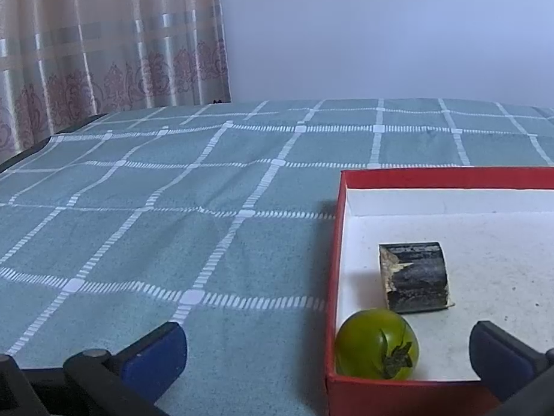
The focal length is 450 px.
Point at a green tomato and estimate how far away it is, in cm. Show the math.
Position in the image: (376, 344)
Edges: (334, 343), (418, 345)
Span in the image = sqrt((418 - 334)^2 + (345 - 343)^2) = 84 px
Real span ≈ 3.3 cm
Depth = focal length * real span / span in the image = 450 * 3.3 / 84 = 17.7 cm
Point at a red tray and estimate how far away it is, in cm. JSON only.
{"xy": [514, 177], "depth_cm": 30.3}
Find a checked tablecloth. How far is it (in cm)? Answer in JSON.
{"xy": [131, 211], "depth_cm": 33.9}
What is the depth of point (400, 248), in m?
0.213
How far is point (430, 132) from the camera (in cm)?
49.4
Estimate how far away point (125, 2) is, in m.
0.979
